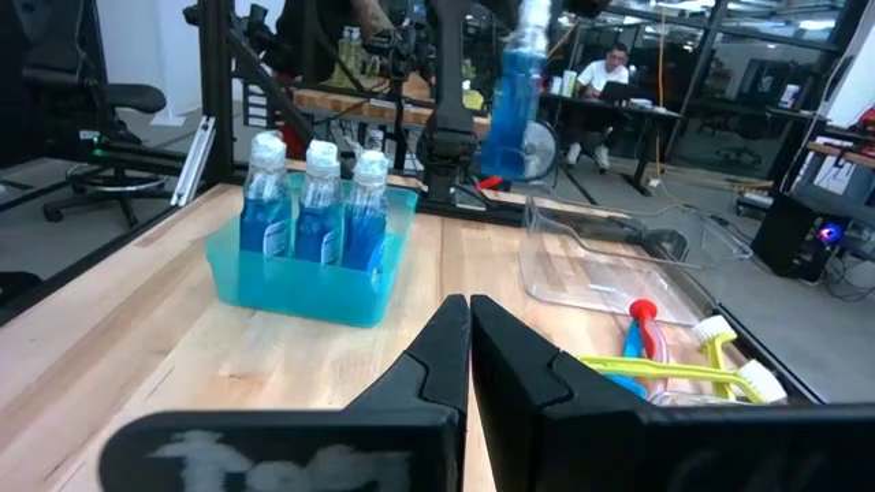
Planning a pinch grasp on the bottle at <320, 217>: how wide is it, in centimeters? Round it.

approximately 4 cm

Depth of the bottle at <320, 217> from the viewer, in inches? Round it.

approximately 16 in

